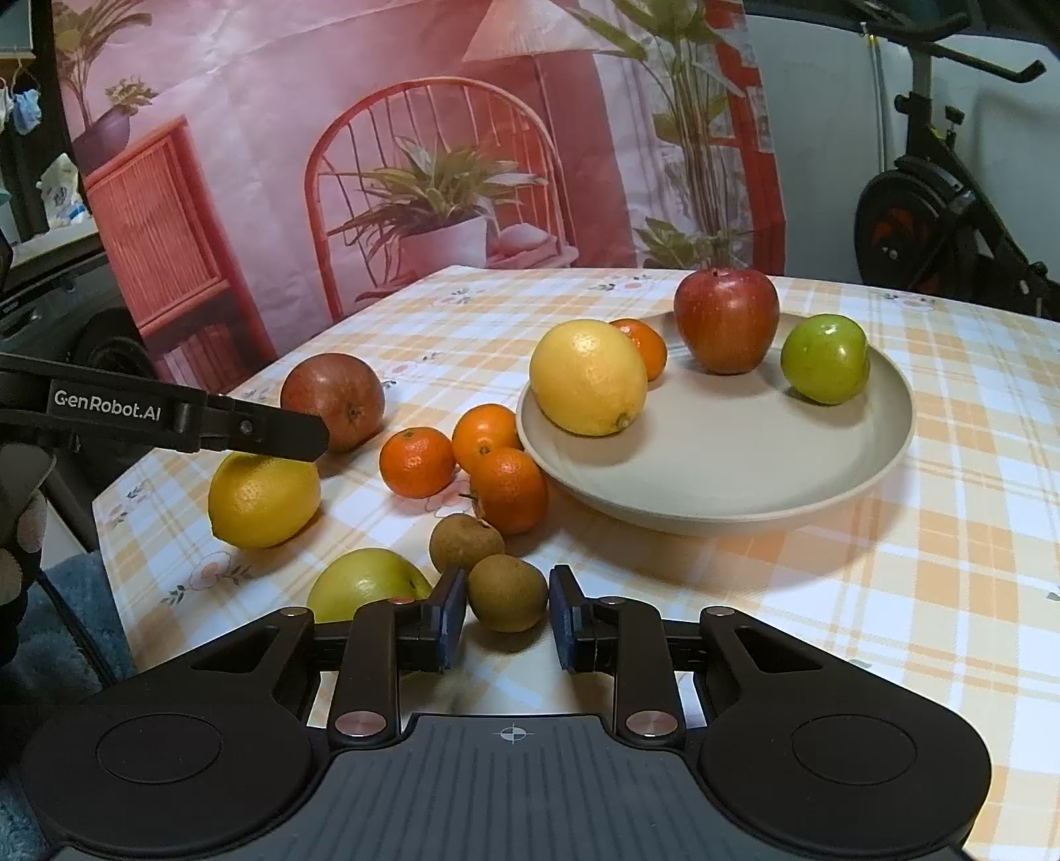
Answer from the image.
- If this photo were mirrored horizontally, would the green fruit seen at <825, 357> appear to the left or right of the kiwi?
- left
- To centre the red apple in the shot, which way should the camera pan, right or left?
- right
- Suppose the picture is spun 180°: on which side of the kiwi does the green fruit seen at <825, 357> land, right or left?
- left
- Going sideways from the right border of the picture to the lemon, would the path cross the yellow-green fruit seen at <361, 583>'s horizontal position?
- no
